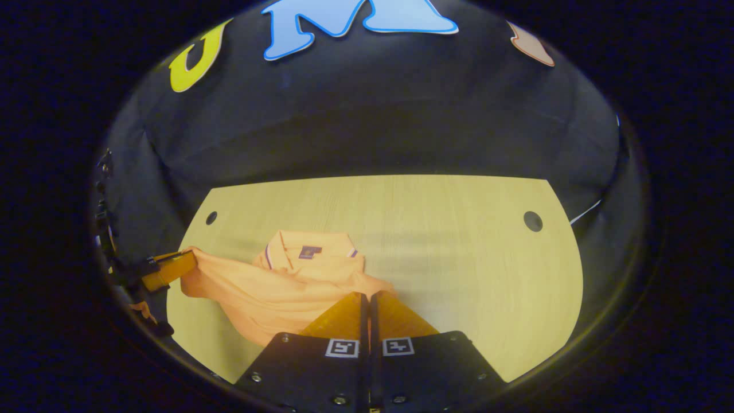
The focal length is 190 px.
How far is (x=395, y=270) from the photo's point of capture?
31.5 centimetres

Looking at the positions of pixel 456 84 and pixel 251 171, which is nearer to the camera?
pixel 456 84

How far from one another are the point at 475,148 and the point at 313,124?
384 millimetres

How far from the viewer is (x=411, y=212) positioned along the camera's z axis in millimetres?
395

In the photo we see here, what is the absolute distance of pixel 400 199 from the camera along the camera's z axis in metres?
0.42

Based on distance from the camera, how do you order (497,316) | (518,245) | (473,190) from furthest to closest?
(473,190)
(518,245)
(497,316)

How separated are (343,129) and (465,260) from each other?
1.334 ft

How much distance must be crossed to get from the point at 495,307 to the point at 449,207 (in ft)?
0.87

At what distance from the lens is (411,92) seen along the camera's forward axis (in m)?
0.28

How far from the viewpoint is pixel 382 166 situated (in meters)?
0.46

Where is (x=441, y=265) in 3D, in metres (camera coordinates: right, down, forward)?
(0.135, 0.115, 0.309)

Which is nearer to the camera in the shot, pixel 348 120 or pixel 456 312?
pixel 456 312

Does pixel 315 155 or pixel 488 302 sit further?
pixel 315 155

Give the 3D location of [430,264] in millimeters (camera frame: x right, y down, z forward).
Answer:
(116, 112, 313)

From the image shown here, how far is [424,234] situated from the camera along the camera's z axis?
1.171ft

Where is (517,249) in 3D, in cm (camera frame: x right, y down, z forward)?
(32.0, 9.4, 29.1)

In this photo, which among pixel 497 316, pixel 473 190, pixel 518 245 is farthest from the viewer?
pixel 473 190

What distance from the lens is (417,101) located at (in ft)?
0.97

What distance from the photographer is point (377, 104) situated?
31.5cm

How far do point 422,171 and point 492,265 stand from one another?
12.06 inches

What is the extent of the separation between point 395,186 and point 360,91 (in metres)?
0.26

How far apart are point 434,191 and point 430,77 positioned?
295 mm

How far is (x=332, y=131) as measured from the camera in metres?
0.39
